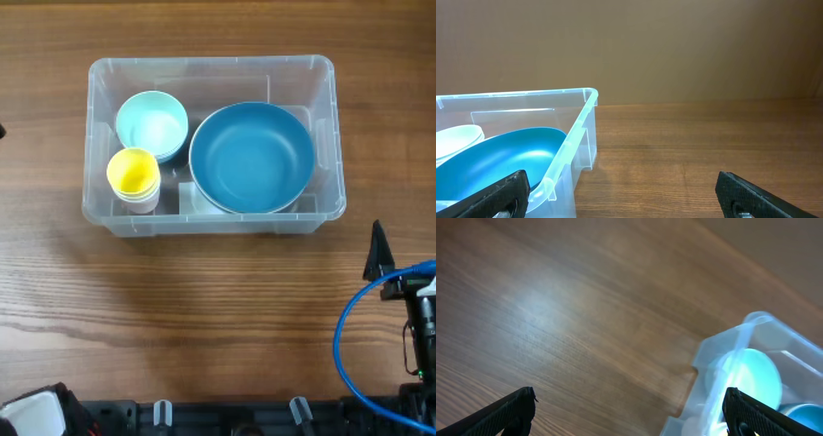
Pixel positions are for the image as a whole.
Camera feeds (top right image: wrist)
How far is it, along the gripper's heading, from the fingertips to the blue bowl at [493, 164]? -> About 21 centimetres.
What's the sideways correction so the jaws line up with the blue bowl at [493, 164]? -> For the blue bowl at [493, 164]: 24 centimetres to the left.
